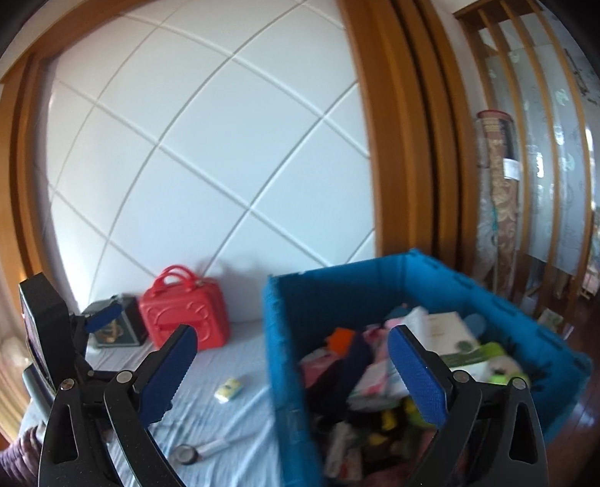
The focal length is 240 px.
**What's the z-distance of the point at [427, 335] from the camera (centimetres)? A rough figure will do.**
~27 centimetres.

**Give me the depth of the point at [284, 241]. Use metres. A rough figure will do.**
~0.84 metres.

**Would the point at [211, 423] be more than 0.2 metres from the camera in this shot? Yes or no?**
Yes.

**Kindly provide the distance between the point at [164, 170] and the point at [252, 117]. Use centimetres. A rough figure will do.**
~35 centimetres.

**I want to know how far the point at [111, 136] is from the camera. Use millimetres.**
~617 millimetres.

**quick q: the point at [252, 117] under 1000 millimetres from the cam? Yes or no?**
Yes.

